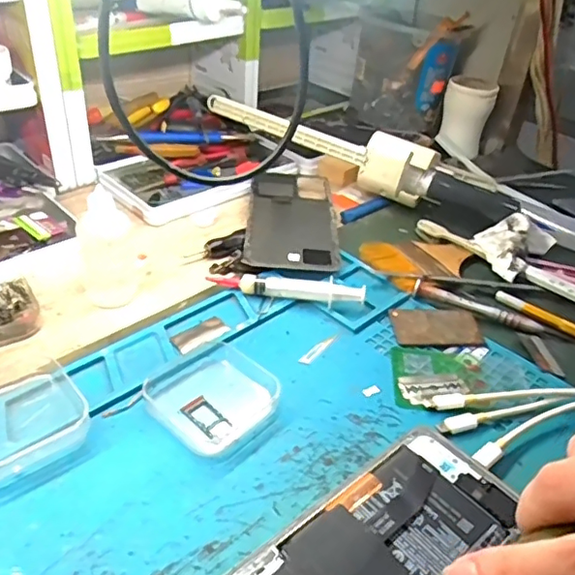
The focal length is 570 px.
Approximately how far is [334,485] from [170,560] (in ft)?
0.286

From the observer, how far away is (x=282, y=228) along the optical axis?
0.466m

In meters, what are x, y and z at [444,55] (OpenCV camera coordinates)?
(0.172, -0.253, 0.620)

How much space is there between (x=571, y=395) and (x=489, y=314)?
86 mm

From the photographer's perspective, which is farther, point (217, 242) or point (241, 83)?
point (241, 83)

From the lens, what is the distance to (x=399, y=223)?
522mm

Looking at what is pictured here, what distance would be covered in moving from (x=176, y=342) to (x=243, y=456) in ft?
0.322

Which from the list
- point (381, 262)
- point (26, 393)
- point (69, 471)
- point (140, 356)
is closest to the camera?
point (69, 471)

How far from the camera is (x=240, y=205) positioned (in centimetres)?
51.3

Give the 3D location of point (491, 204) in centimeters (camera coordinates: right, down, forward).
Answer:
(17.7, -7.2, 49.3)

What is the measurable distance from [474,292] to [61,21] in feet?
1.259

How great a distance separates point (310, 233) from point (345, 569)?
10.69 inches

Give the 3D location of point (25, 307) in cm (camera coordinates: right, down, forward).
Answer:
(-17.5, 1.3, 38.1)

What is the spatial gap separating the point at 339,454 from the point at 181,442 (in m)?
0.085

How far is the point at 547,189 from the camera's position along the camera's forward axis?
58.8cm

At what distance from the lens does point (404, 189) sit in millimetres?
523

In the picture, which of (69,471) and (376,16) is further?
(376,16)

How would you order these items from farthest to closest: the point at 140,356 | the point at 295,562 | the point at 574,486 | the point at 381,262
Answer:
the point at 381,262
the point at 140,356
the point at 295,562
the point at 574,486

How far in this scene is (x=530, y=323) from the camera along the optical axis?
15.88 inches

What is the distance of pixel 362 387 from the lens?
0.345 metres

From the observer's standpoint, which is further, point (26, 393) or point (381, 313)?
point (381, 313)

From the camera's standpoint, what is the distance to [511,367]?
37.0cm

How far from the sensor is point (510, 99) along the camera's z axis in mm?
660
